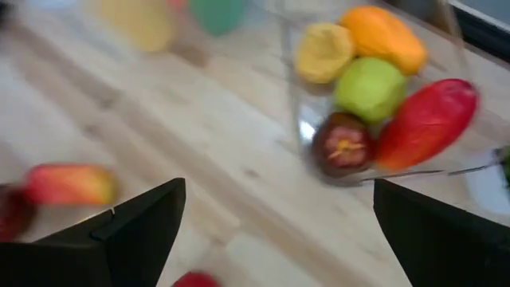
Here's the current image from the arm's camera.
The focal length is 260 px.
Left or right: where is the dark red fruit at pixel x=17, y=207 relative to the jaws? left
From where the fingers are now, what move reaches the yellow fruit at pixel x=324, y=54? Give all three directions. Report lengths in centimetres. right: 7.0 cm, up: 4.8 cm, forward: 22.4 cm
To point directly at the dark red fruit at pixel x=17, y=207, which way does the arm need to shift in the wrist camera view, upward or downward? down
